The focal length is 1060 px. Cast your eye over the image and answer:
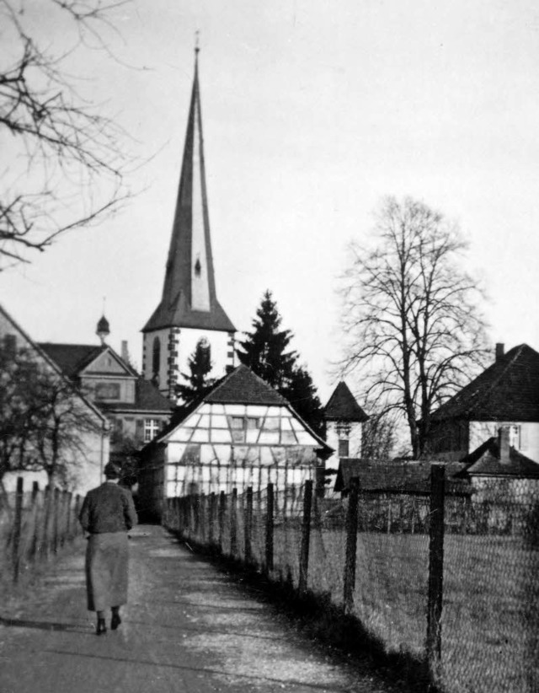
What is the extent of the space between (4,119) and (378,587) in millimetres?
5565

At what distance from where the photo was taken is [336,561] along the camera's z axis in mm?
10617

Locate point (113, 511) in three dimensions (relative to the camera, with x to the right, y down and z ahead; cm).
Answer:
(-151, 159, 1017)

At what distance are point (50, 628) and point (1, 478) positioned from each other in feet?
10.6

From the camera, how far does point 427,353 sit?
131 ft

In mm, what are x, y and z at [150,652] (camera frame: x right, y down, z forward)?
(-930, 2384, 8242)

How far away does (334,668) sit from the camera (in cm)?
762

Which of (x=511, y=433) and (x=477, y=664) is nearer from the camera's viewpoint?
(x=477, y=664)

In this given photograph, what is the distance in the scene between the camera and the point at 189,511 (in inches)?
1083

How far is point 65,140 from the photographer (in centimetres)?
516

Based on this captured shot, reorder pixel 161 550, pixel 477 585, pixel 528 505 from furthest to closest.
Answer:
pixel 161 550 > pixel 477 585 > pixel 528 505

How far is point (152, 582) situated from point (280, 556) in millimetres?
2081

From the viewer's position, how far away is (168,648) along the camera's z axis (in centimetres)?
840

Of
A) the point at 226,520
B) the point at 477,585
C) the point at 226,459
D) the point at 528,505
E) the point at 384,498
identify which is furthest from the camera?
the point at 226,459

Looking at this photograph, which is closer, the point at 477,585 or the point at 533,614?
the point at 533,614

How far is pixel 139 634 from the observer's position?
9.27 meters

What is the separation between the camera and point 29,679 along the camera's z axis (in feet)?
23.0

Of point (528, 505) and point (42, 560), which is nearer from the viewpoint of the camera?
point (528, 505)

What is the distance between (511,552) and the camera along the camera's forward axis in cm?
606

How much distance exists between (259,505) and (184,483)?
3257 centimetres

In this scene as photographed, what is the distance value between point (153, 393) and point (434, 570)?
7123cm

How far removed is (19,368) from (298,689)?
835 inches

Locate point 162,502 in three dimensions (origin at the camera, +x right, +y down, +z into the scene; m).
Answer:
(-4.76, 6.94, 47.12)
